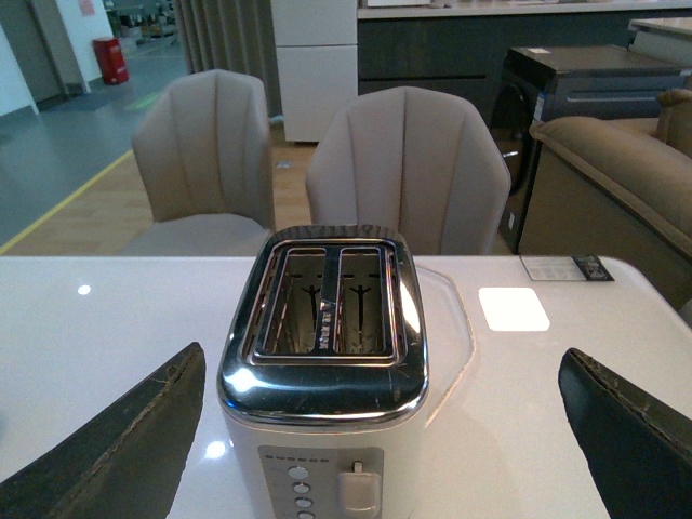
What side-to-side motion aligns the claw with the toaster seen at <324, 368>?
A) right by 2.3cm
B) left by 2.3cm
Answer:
B
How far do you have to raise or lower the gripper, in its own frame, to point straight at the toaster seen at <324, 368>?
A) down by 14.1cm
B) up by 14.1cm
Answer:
A
